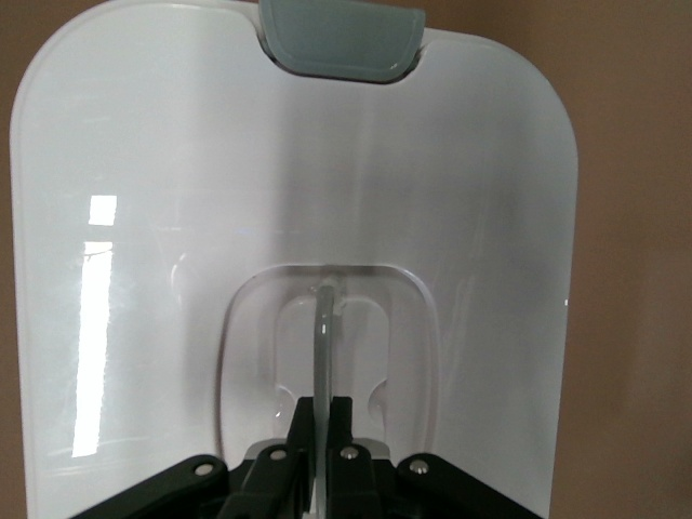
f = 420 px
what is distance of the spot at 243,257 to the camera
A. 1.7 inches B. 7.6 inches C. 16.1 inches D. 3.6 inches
B. 7.6 inches
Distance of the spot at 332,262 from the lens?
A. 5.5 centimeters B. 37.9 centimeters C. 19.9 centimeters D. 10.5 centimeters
C. 19.9 centimeters
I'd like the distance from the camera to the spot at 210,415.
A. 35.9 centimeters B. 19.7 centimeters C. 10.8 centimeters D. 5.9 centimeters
B. 19.7 centimeters
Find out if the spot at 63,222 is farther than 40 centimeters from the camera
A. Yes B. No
B. No
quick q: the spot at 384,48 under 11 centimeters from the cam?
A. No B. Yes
A. No
